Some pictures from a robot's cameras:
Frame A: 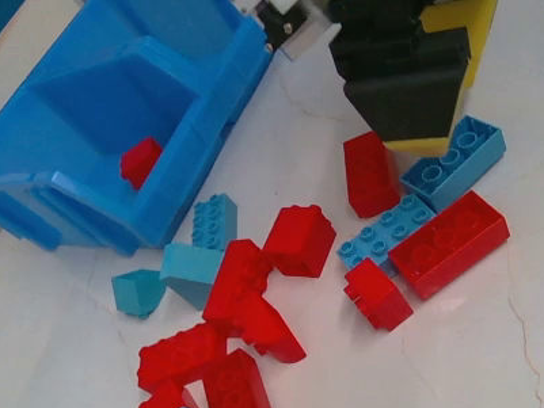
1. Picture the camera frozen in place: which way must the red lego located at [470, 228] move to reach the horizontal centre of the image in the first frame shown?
Left.
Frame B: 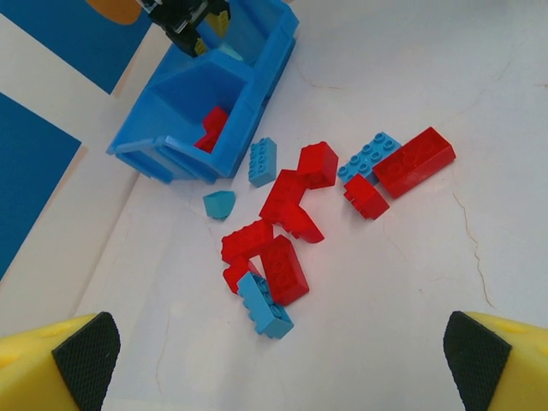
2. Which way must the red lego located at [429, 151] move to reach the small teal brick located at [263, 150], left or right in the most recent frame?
Left.
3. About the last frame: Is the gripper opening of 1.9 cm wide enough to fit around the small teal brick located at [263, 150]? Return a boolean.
False
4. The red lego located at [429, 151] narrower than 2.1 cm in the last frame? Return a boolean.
False
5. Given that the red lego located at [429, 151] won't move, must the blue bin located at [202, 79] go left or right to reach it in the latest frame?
Right.
